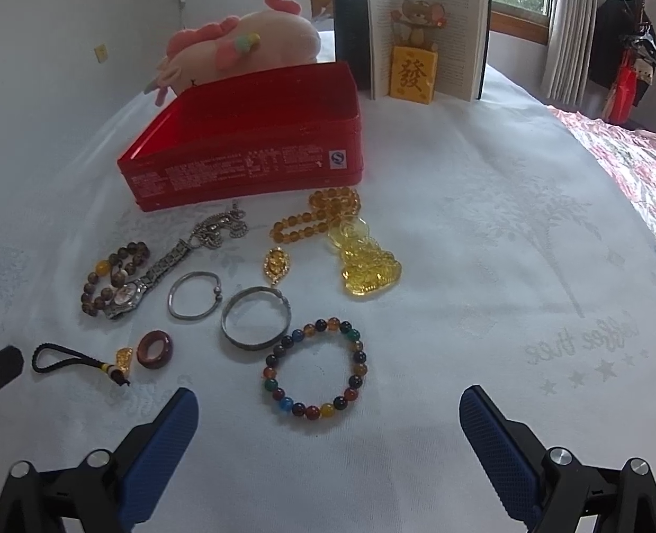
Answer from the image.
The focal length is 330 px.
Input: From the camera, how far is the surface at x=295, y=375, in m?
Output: 0.186 m
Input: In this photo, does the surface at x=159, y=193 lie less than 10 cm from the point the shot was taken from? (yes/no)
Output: No
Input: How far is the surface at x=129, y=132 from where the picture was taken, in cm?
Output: 52.3 cm
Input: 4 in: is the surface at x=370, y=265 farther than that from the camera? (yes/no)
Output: Yes
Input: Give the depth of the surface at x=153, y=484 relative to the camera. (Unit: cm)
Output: 6.4 cm
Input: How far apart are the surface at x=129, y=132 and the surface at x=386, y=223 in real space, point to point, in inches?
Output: 22.3 in
